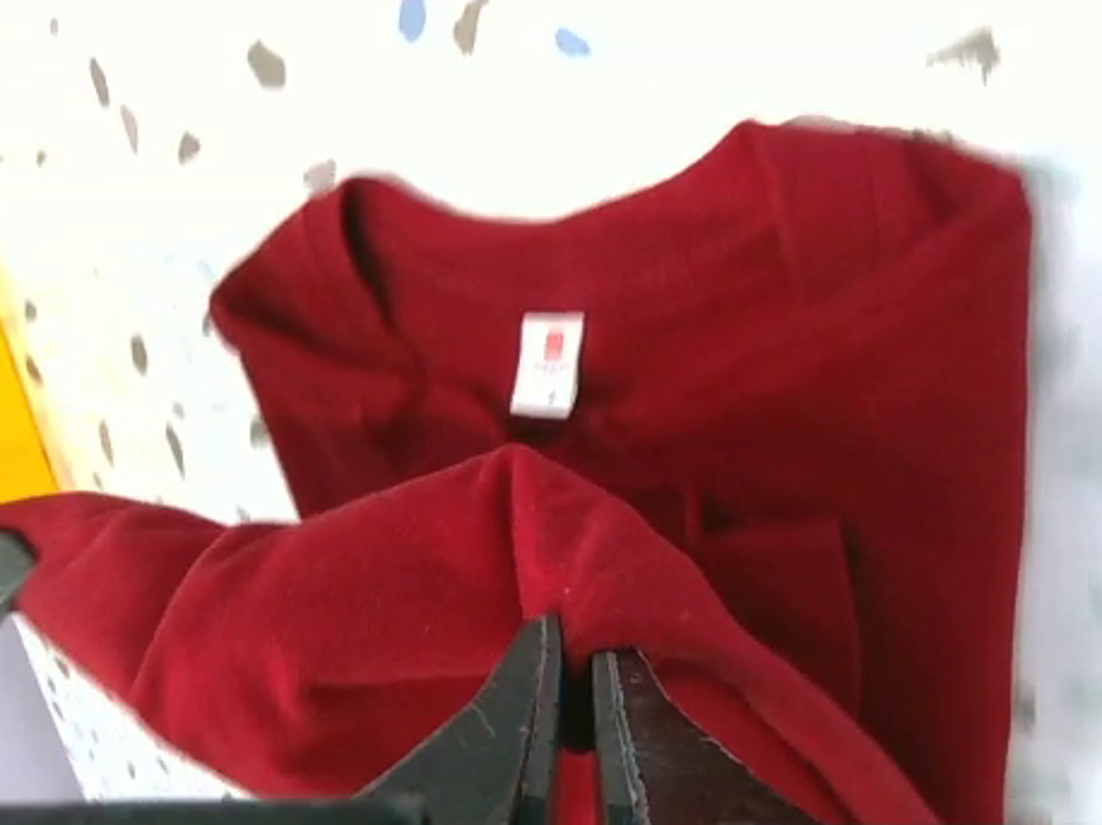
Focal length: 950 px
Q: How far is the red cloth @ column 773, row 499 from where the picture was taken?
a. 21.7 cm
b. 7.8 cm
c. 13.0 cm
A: a.
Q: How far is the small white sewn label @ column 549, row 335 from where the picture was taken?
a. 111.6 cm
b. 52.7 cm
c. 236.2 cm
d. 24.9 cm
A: d.
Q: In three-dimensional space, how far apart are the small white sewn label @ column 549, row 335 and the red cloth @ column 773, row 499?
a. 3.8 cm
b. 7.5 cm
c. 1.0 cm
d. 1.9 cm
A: b.
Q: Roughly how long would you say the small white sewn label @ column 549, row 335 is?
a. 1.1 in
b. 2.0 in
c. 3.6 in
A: a.
